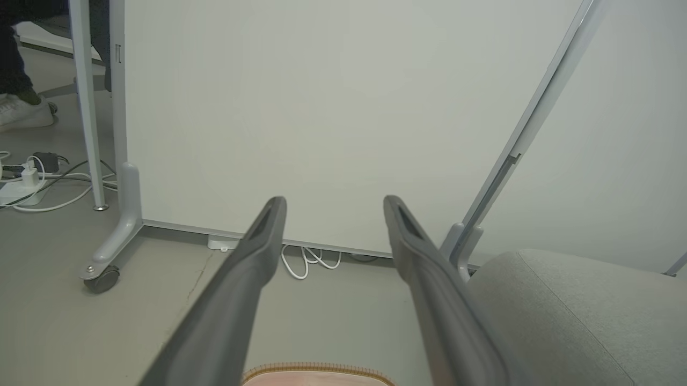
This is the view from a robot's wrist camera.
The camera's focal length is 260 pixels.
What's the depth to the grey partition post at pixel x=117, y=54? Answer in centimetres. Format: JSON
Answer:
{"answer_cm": 53.3}
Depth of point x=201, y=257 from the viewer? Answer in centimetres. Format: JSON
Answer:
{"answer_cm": 75.5}
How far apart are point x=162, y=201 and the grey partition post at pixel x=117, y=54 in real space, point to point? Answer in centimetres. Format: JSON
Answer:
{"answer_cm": 36.4}
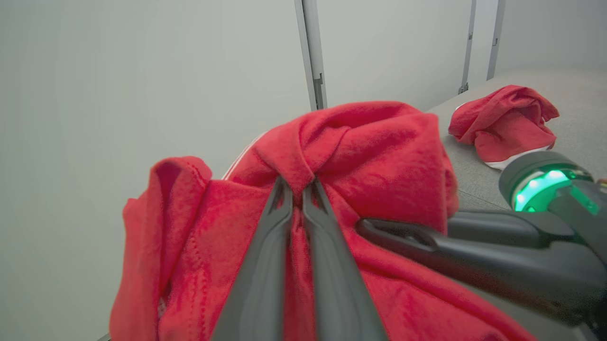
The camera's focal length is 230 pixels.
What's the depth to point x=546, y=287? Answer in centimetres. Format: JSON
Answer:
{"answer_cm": 7.1}
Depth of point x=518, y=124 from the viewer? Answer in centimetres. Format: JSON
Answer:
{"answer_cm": 37.0}
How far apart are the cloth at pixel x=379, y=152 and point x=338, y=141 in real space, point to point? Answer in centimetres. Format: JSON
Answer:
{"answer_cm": 1.8}
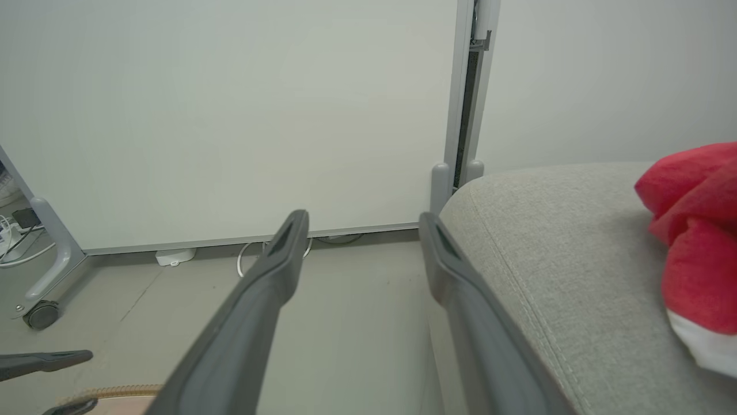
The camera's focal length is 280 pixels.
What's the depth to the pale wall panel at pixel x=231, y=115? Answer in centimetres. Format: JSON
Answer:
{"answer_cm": 56.4}
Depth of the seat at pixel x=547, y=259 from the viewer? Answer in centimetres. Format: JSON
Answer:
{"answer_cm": 23.0}
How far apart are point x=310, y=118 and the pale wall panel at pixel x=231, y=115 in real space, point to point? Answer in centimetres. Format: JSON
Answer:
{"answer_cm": 15.7}
